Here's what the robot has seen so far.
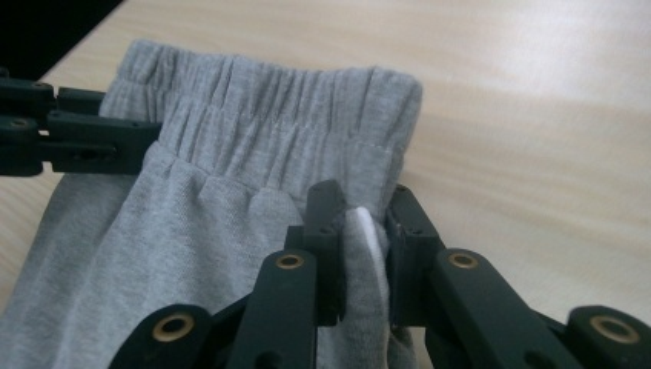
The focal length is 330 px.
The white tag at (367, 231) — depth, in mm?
About 86 millimeters.

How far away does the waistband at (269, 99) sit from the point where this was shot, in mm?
About 145 millimeters.

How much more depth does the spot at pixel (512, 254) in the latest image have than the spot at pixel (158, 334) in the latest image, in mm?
About 77 millimeters.

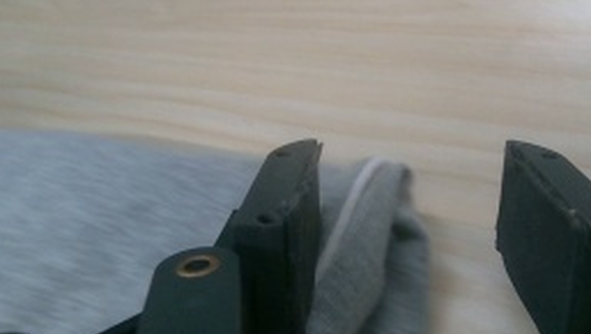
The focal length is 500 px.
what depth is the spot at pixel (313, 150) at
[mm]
About 99 millimeters.

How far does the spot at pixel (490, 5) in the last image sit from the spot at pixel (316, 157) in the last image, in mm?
About 108 millimeters.

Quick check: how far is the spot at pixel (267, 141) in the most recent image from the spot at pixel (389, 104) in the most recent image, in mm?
About 45 millimeters.

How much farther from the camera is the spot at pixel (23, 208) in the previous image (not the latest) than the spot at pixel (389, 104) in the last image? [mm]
86 millimeters.

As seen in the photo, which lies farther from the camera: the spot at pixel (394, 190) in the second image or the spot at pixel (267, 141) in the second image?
The spot at pixel (267, 141) in the second image.

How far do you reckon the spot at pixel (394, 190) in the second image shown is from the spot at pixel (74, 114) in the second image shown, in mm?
About 177 millimeters.

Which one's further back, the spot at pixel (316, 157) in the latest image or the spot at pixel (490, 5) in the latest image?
The spot at pixel (490, 5) in the latest image.

